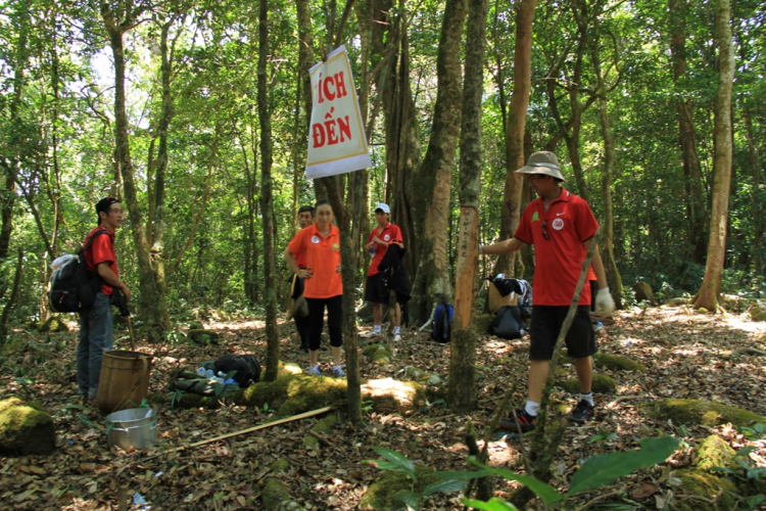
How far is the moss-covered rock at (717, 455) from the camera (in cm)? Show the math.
Endpoints: (695, 453), (736, 453)
Real size ~ 24.4 cm
Size in the image = 736 - 695 = 41 px
Focal length ~ 500 px
Depth = focal length * real size / size in the image = 500 * 24.4 / 41 = 297.6 cm
